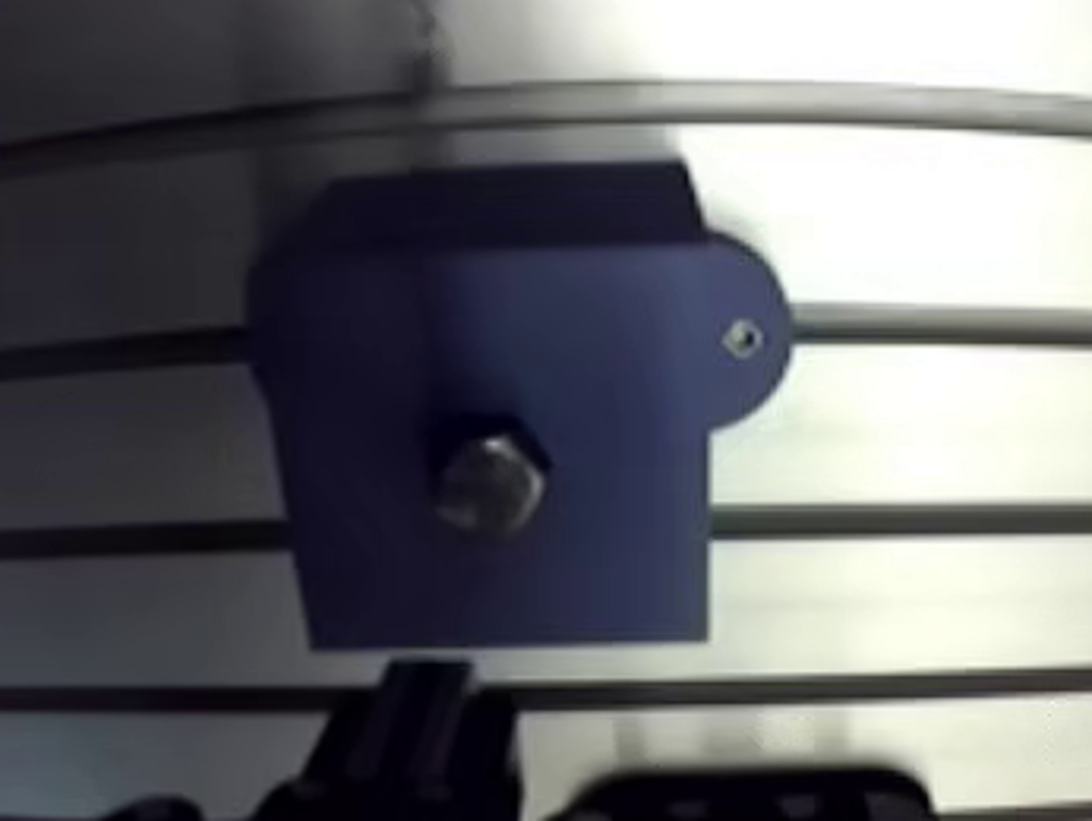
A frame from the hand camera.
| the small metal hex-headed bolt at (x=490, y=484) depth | 19 cm |
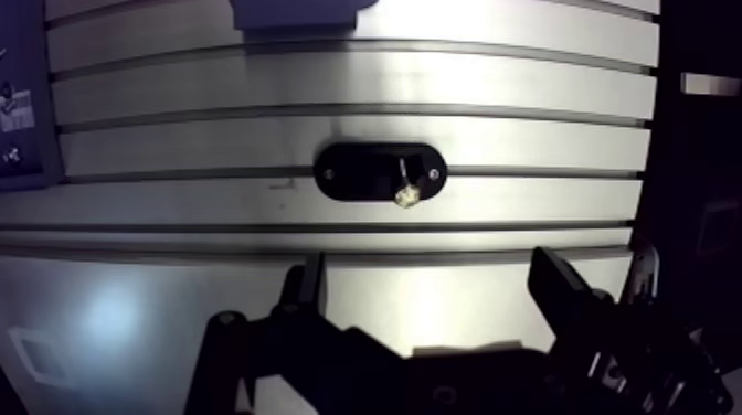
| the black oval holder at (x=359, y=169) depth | 32 cm |
